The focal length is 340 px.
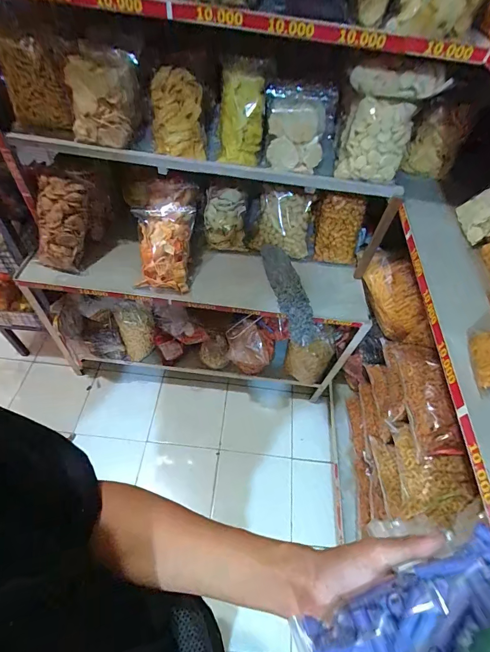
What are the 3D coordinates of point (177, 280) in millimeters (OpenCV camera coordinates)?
(-209, -141, 1060)

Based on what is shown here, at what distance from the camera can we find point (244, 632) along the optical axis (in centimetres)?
105.6

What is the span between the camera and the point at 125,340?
1.35m

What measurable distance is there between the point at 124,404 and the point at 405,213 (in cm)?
128.6

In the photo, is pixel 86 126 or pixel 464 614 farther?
pixel 86 126

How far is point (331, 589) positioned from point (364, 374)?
1.00 metres

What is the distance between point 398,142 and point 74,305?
1.13m

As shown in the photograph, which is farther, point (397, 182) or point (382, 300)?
point (382, 300)

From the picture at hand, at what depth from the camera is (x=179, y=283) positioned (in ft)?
3.48

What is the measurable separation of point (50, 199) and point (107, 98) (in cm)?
33.9

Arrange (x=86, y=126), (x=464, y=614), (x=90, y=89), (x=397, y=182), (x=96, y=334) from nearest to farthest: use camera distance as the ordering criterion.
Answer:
(x=464, y=614), (x=90, y=89), (x=86, y=126), (x=397, y=182), (x=96, y=334)

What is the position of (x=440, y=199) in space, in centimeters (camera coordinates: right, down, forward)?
(55.1, -35.7, 96.9)

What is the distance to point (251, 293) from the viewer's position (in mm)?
1101

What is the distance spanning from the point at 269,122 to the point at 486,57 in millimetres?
453

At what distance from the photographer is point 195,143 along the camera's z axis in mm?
945

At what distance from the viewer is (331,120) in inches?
36.89

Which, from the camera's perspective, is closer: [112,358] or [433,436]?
[433,436]

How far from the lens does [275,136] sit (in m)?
0.88

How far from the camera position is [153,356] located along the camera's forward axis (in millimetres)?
1390

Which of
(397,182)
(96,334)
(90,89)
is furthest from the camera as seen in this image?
(96,334)

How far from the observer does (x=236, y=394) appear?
5.019 feet

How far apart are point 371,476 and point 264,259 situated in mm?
767

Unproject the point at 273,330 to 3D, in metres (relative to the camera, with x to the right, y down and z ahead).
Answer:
(0.109, 0.017, 1.303)
